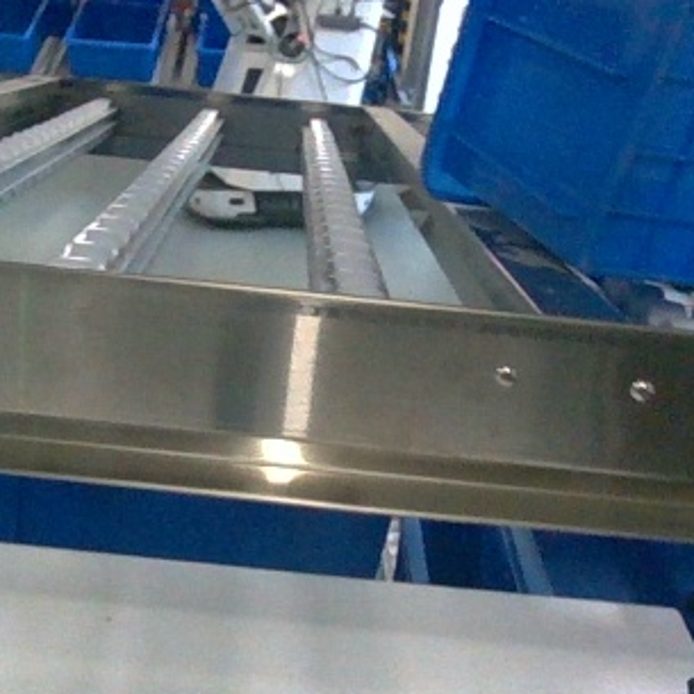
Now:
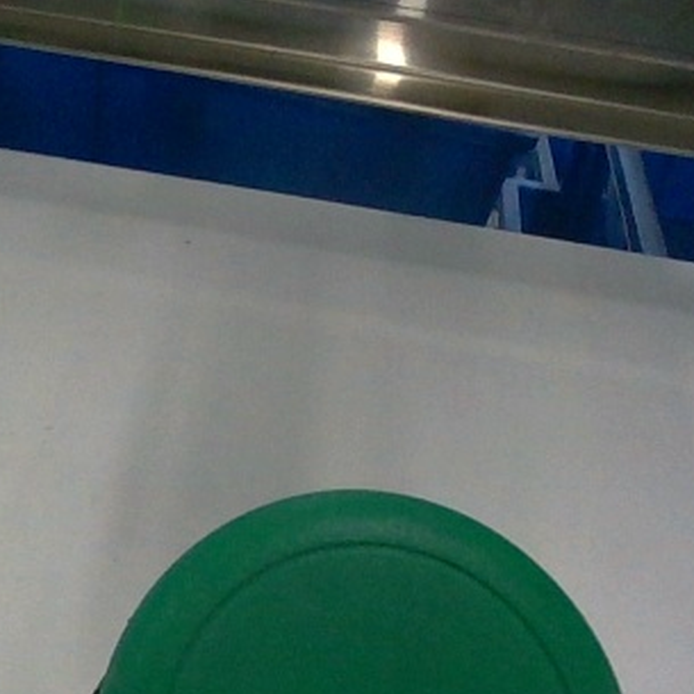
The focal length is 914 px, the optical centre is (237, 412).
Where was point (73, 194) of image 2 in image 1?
[3, 578]
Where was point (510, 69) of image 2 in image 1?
[373, 468]
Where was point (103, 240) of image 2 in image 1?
[31, 622]
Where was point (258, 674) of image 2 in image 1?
out of view
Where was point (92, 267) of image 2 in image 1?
[21, 651]
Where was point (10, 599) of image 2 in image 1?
out of view
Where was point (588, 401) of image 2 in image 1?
out of view
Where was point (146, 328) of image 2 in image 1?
out of view
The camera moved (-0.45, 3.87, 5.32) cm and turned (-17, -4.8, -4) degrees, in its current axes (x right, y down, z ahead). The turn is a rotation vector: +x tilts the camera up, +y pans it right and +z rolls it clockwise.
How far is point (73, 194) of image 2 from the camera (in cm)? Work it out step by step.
Same point in image 1: (3, 578)
Lens distortion: small
With the camera's turn undone = (3, 578) rotated by (17, 4.8, 4) degrees = (84, 290)
Shift in y = 290 − 194 = 96 px
Pixels from centre = 290 − 412 = -122 px
Depth = (focal length × move down − pixels from centre × move ahead) / shift = (914 × 3.87 − (-122) × 5.32) / 96 = (3537.18 − (-649.04)) / 96 = 4186.22 / 96 = 43.6 cm
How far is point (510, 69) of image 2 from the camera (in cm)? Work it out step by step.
Same point in image 1: (373, 468)
Lens distortion: small
With the camera's turn undone = (373, 468) rotated by (17, 4.8, 4) degrees = (463, 204)
Shift in y = 204 − 69 = 135 px
Pixels from centre = 204 − 412 = -208 px
Depth = (focal length × move down − pixels from centre × move ahead) / shift = (914 × 3.87 − (-208) × 5.32) / 135 = (3537.18 − (-1106.56)) / 135 = 4643.74 / 135 = 34.4 cm
